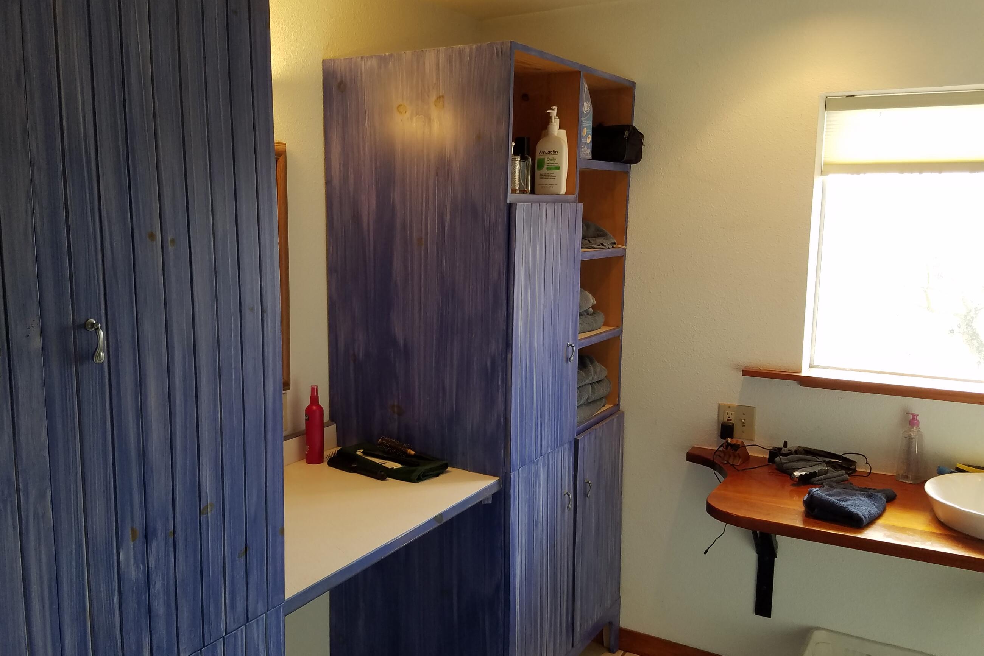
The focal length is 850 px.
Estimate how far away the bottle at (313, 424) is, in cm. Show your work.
Edge pixels: (315, 385), (314, 464)
Physical span ≈ 22.5 cm
Span in the image = sqrt((315 - 314)^2 + (464 - 385)^2) = 79 px
Depth = focal length * physical span / span in the image = 850 * 22.5 / 79 = 242.1 cm
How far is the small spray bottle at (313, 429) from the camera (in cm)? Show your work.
Edge pixels: (314, 385), (314, 464)
Physical span ≈ 22.6 cm
Span in the image = 464 - 385 = 79 px
Depth = focal length * physical span / span in the image = 850 * 22.6 / 79 = 243.2 cm
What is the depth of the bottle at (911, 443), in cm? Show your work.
Edge pixels: (915, 413), (909, 482)
Physical span ≈ 21.0 cm
Span in the image = sqrt((915 - 909)^2 + (482 - 413)^2) = 69 px
Depth = focal length * physical span / span in the image = 850 * 21.0 / 69 = 258.7 cm
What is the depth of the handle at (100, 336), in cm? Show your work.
Edge pixels: (90, 318), (101, 363)
Physical span ≈ 6.4 cm
Span in the image = sqrt((101 - 90)^2 + (363 - 318)^2) = 46 px
Depth = focal length * physical span / span in the image = 850 * 6.4 / 46 = 118.3 cm
